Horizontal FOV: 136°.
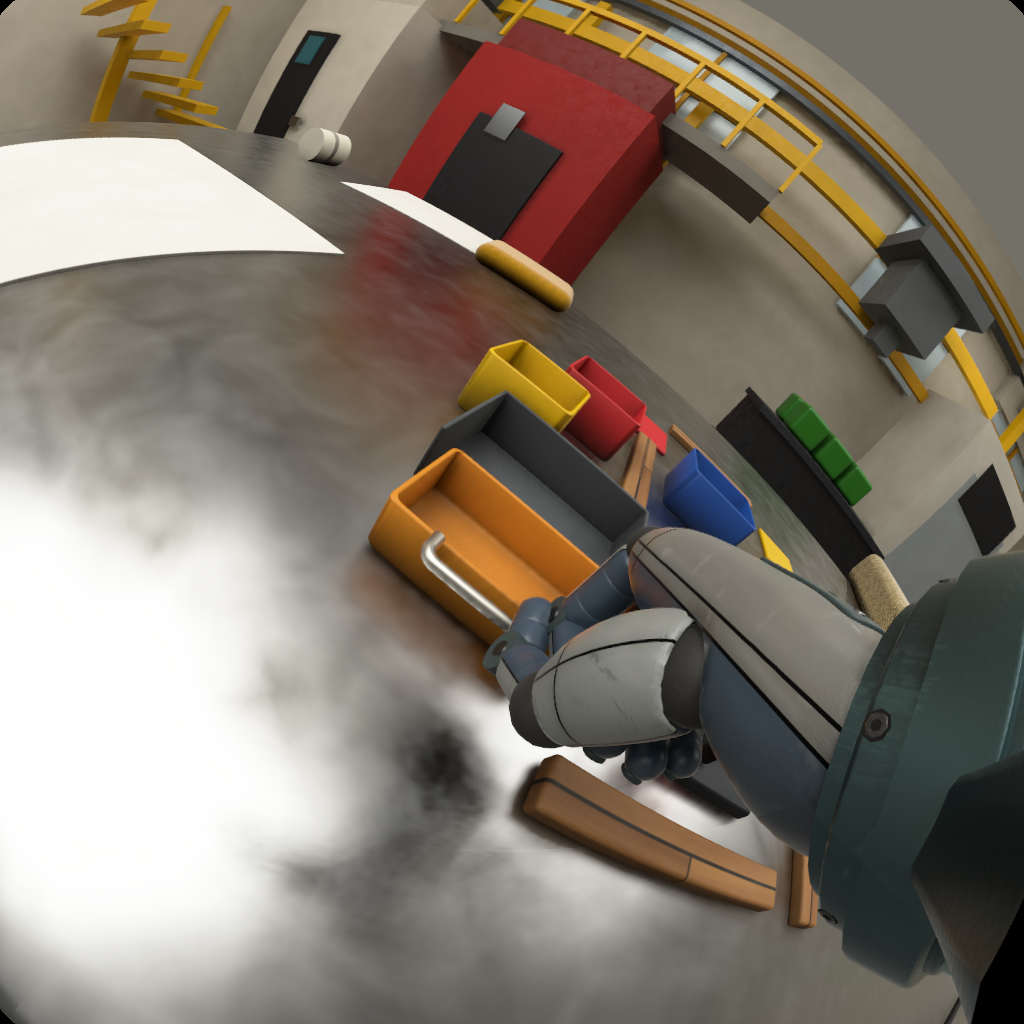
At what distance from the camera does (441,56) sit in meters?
1.822

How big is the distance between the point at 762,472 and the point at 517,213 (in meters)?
1.821

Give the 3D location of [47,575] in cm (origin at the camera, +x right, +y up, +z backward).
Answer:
(-17.5, -2.4, -9.2)

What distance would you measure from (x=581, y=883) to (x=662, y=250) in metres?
3.595

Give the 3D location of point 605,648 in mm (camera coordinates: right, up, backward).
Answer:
(19, -28, -84)

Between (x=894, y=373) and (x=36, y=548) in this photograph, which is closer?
(x=36, y=548)

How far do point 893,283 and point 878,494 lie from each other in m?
1.371

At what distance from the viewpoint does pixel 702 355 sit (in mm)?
3034

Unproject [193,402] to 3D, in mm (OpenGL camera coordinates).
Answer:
(-173, 59, -184)

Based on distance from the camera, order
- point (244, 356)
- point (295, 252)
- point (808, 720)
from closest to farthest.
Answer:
point (808, 720)
point (244, 356)
point (295, 252)

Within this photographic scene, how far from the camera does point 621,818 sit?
0.512 ft

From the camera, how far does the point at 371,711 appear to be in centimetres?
14.8

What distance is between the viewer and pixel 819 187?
5.698 ft

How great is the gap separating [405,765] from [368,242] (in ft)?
2.049

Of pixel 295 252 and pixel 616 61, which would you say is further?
pixel 616 61

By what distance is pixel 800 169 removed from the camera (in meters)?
1.428

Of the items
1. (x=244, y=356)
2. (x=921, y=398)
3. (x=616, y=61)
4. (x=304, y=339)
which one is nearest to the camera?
(x=244, y=356)

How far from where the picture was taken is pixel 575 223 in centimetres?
188.1

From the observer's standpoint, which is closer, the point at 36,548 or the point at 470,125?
the point at 36,548

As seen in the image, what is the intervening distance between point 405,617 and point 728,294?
3.519 m

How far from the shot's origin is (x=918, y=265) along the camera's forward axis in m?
1.386

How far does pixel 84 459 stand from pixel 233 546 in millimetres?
91

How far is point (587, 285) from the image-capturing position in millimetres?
3105
